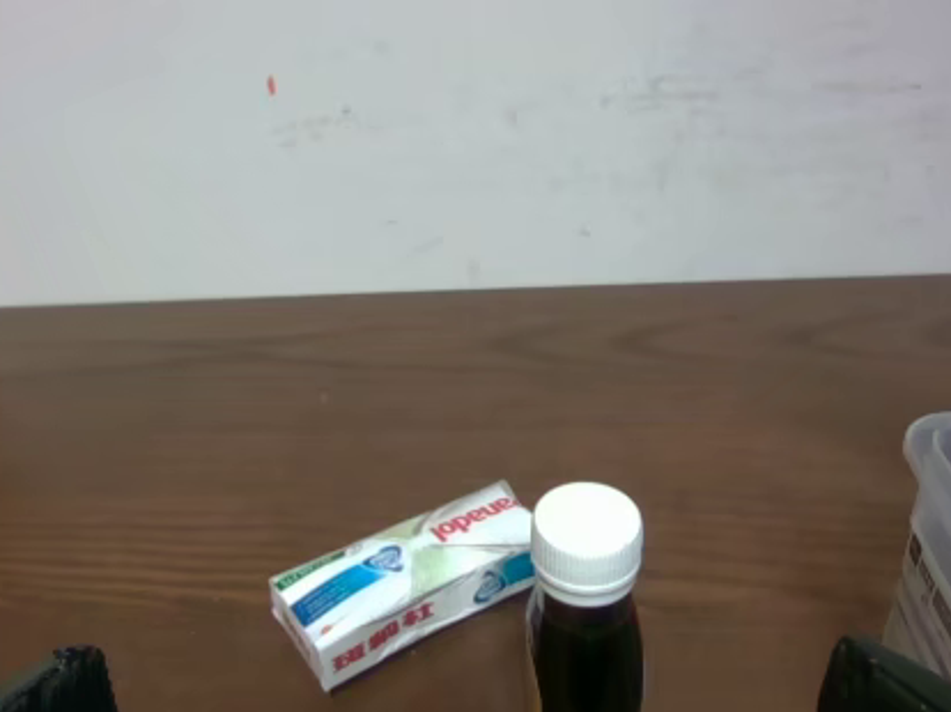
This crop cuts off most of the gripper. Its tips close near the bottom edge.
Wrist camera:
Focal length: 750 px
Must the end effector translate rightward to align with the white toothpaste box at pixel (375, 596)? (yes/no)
No
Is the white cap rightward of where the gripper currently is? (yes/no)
Yes
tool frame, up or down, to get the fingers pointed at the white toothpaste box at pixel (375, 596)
Down
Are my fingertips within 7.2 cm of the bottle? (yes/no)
No
